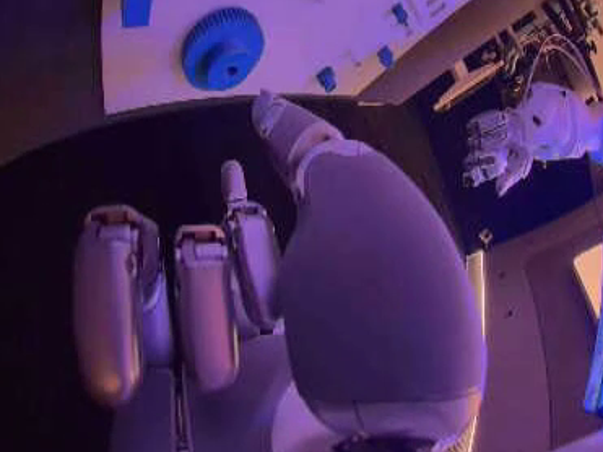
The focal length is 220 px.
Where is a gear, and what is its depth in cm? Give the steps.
Location: (223, 47)
Edges: (222, 10), (222, 90)
Apparent size = 90 - 10 = 80 px
Actual size ≈ 4.7 cm
Distance from the camera = focal length · actual size / apparent size = 220 · 4.7 / 80 = 12.9 cm
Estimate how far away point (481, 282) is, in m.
1.684
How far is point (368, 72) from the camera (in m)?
0.311
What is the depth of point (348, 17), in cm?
17.1
